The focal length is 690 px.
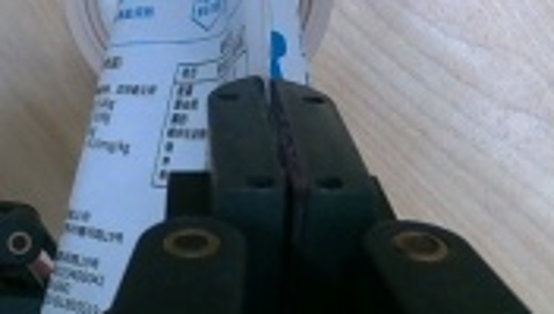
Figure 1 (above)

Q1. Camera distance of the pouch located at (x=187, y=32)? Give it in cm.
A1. Approximately 15.9 cm.

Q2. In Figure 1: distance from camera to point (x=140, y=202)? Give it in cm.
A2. 14.0 cm or so.

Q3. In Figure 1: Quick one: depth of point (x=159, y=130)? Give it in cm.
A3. Roughly 14.9 cm.

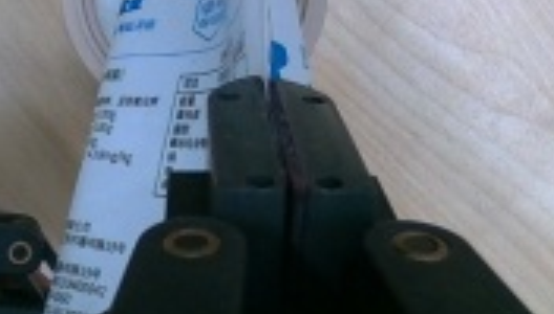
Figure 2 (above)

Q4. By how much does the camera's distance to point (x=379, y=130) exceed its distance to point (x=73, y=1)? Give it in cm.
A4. 11.2 cm farther.

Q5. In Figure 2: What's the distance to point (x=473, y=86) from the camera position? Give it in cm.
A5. Looks like 31.0 cm.

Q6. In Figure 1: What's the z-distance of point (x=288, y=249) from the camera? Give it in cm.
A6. 8.5 cm from the camera.

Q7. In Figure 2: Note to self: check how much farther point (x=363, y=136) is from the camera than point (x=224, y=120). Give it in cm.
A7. Around 20.5 cm deeper.

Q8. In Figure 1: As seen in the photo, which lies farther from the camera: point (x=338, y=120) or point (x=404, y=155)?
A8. Point (x=404, y=155), it's more distant.

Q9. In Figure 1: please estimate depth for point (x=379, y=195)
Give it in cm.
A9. Roughly 8.7 cm.

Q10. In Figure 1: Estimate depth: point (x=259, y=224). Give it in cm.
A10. Looks like 8.3 cm.

